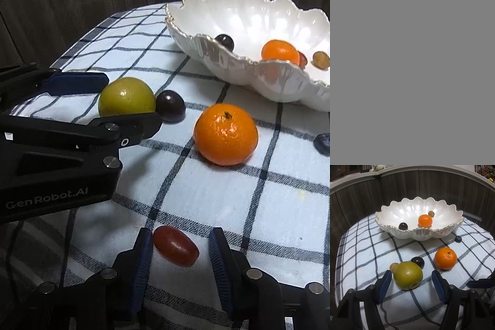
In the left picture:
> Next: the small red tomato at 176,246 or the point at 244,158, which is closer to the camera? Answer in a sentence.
The small red tomato at 176,246 sits closer.
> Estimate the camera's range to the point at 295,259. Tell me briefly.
10.7 centimeters, roughly.
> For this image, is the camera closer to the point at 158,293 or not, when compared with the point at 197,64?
yes
